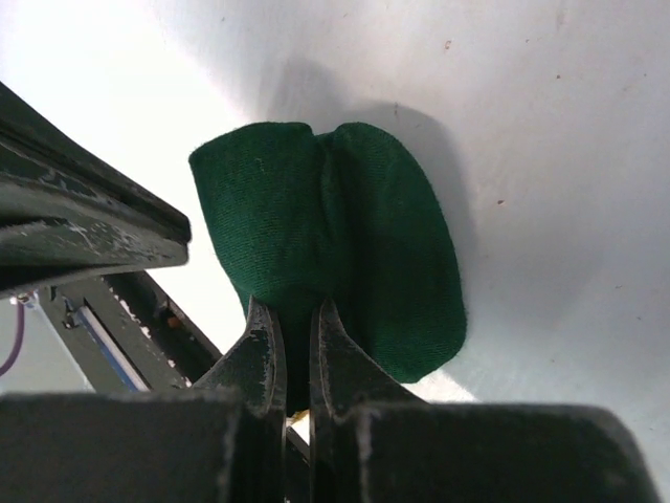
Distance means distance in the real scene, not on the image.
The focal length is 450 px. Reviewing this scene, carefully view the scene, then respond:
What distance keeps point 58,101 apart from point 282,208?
0.841ft

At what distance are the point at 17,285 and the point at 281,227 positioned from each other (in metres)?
0.076

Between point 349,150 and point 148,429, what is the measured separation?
0.369ft

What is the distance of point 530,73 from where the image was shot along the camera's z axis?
108 millimetres

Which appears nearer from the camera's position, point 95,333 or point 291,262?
point 291,262

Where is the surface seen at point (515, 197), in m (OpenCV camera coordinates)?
(0.045, -0.014, 0.117)

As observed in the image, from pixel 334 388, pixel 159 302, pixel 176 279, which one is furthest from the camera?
pixel 159 302

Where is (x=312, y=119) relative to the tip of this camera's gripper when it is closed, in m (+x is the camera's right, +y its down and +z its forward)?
(0.004, -0.062, 0.005)

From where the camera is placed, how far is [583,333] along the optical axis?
0.375 ft

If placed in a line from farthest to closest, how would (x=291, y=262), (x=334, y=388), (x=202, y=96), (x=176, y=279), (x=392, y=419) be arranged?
(x=176, y=279)
(x=202, y=96)
(x=291, y=262)
(x=334, y=388)
(x=392, y=419)

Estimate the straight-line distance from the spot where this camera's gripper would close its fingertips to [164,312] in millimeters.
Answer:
172

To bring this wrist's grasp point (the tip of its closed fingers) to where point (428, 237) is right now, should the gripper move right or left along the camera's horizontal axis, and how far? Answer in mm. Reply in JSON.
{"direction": "right", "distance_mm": 38}

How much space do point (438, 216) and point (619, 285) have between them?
46mm

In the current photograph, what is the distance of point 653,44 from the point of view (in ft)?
0.306

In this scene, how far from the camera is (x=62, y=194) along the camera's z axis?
10.3 cm

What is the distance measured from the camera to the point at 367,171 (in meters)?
0.131

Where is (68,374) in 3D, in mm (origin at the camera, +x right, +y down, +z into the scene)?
(-253, 117, 409)

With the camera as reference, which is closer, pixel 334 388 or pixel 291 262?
pixel 334 388

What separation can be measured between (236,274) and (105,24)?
0.186 metres

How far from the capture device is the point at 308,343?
10.0 centimetres

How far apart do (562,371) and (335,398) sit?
77 millimetres

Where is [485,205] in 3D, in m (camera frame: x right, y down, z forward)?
(0.040, -0.012, 0.123)

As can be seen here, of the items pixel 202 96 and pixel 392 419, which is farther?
pixel 202 96

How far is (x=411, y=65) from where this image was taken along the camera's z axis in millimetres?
127

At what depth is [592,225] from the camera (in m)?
0.108

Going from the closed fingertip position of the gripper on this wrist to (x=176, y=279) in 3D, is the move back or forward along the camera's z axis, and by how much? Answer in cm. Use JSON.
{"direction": "forward", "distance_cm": 9.2}

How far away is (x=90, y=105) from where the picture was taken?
0.262 metres
